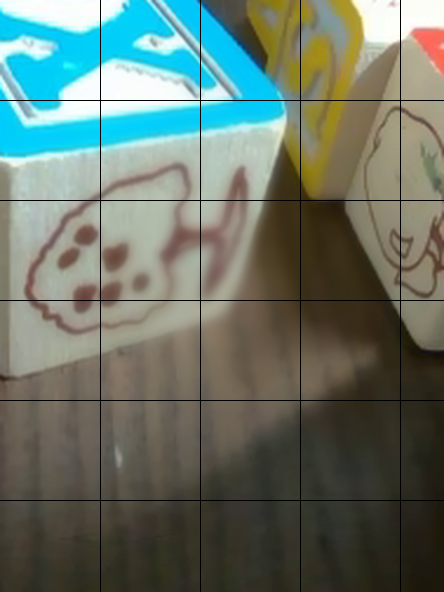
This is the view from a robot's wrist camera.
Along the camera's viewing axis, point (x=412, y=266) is 99 millimeters out.
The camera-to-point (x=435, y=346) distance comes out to 98 millimeters.
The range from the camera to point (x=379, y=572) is 78 millimeters.
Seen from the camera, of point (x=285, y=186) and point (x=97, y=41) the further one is point (x=285, y=186).
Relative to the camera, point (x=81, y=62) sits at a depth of 76 millimeters.
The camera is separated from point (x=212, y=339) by 95 millimeters.
